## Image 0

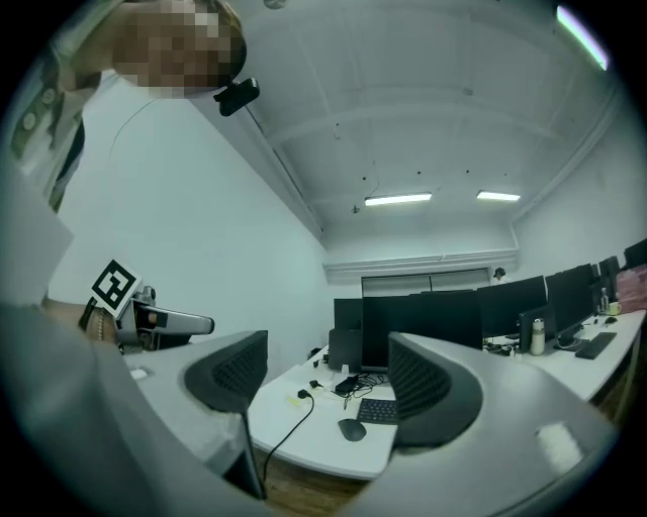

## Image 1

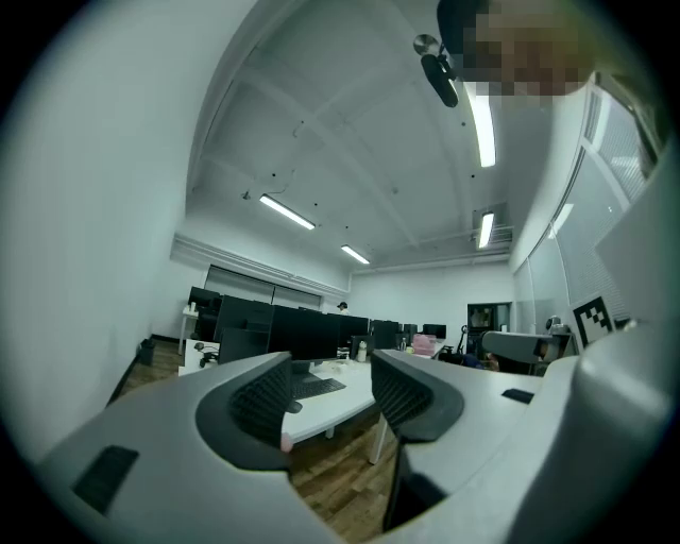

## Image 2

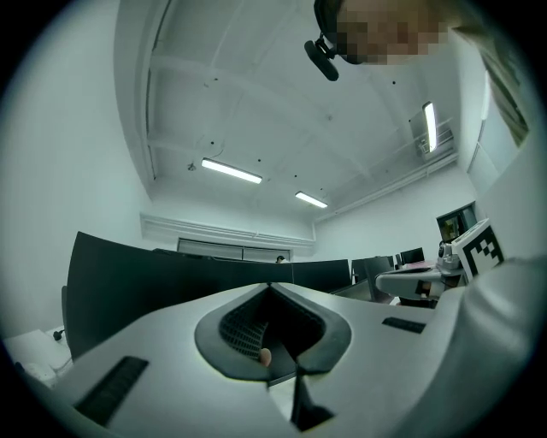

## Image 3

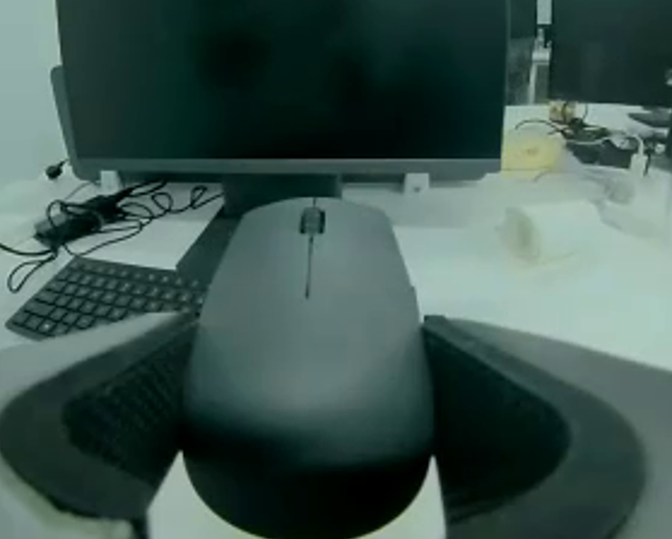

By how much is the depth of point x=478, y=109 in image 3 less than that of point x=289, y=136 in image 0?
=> 1.51m
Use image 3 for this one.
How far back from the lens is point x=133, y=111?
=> about 0.36m
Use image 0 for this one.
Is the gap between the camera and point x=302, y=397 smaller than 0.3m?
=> no
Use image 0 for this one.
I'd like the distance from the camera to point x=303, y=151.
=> about 2.26m
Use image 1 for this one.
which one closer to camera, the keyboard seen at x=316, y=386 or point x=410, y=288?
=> the keyboard seen at x=316, y=386
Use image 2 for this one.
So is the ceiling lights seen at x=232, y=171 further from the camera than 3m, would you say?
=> no
